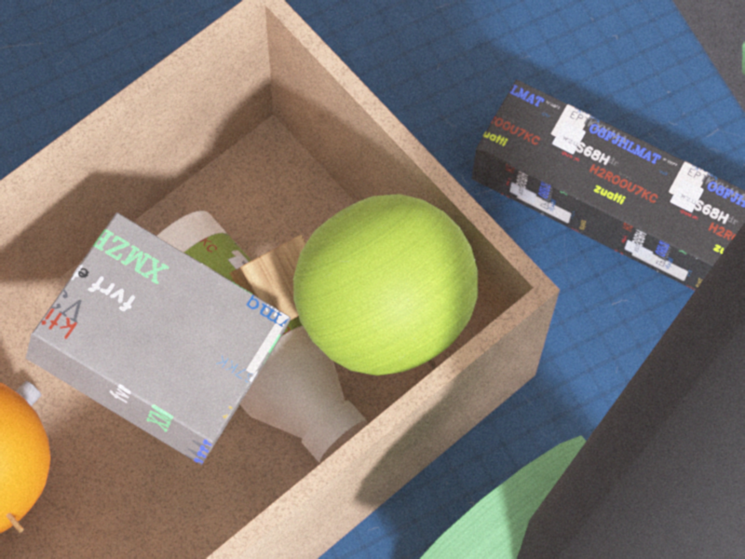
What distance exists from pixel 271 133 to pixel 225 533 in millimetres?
211

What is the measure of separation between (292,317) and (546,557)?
19.7 centimetres

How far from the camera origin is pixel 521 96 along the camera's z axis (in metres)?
0.99

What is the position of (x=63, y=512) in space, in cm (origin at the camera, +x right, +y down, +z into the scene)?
(-14.8, 11.2, 95.3)

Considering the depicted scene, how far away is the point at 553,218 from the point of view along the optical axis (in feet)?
3.32

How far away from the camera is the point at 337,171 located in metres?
1.00

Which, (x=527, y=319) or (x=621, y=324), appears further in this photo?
(x=621, y=324)

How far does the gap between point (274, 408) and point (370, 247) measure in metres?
0.13

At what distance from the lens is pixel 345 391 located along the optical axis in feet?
3.20

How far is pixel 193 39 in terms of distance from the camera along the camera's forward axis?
2.996ft

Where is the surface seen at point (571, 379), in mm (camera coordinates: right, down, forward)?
(98, 49, 983)

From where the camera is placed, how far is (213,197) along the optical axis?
1.01 meters

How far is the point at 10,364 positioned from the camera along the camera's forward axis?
3.212 feet

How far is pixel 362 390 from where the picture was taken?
977 millimetres

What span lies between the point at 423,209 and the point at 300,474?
170 mm

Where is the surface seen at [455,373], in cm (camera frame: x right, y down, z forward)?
(3.6, 4.0, 85.8)

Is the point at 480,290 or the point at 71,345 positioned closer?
the point at 71,345

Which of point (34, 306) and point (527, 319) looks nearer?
point (527, 319)

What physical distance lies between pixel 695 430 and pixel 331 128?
368 millimetres

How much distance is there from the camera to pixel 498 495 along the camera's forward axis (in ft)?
2.65

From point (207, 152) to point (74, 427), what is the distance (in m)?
0.15
